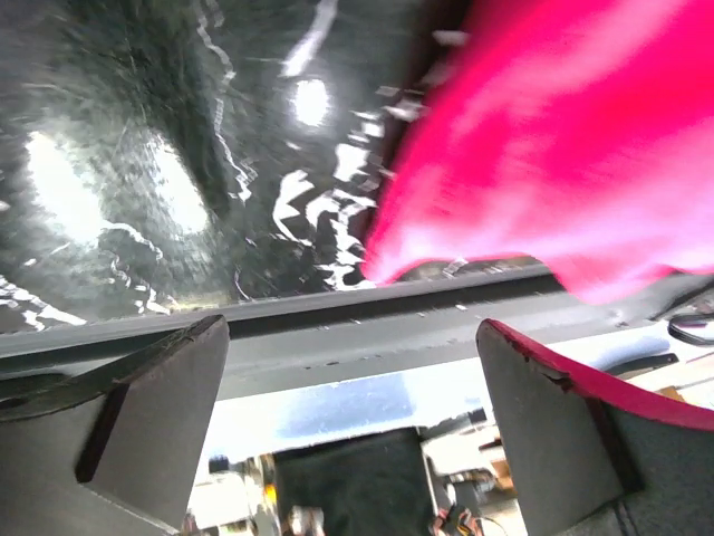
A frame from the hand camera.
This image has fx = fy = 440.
lens-to-surface at (146, 97) distance:
9.3 cm
the surface at (441, 396) distance to camera:
52.9 cm
the surface at (383, 47) camera depth:
9.4 cm
